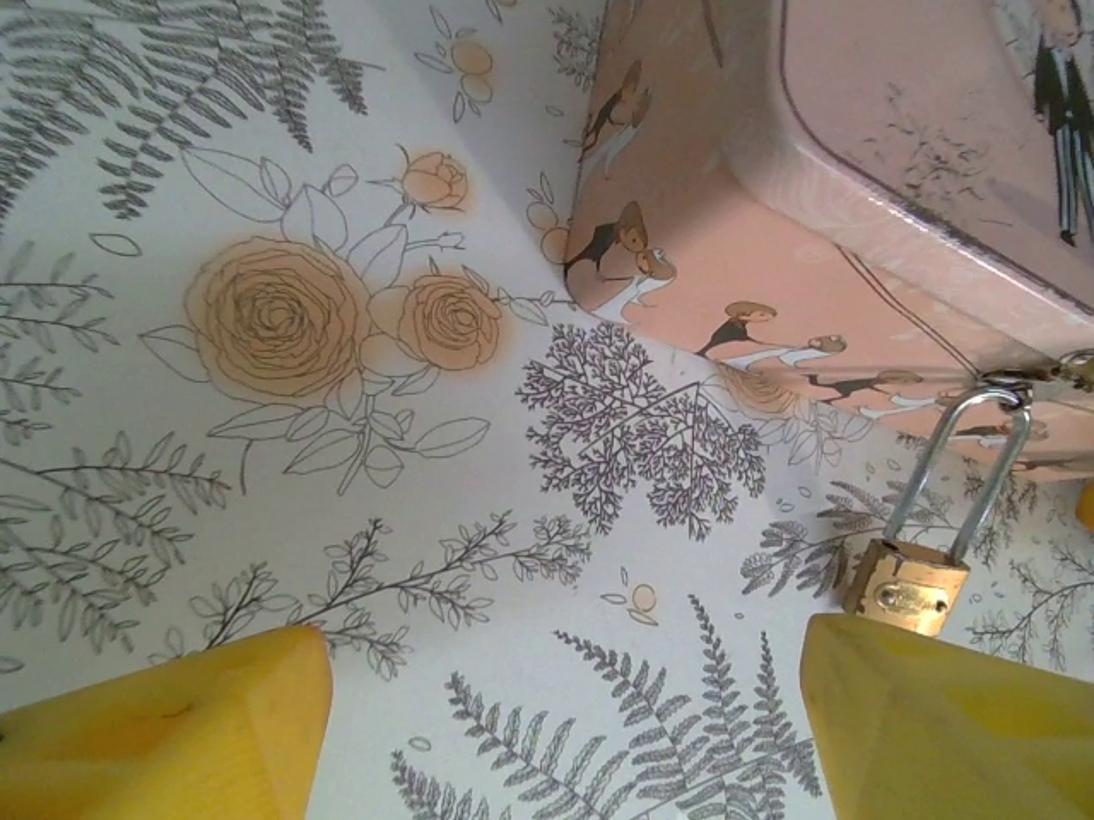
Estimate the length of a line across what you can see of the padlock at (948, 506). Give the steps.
Actual size ~ 2.5 cm
Edges: (906, 487), (982, 522)
Size in the image = sqrt((982 - 906)**2 + (522 - 487)**2) = 84 px
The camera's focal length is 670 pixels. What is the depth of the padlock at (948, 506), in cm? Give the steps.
Distance = focal length * actual size / size in the image = 670 * 2.5 / 84 = 19.9 cm
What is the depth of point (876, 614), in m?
0.206
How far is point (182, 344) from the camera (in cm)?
14.3
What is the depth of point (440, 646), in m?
0.154
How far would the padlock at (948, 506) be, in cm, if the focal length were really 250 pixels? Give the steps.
Distance = focal length * actual size / size in the image = 250 * 2.5 / 84 = 7.4 cm
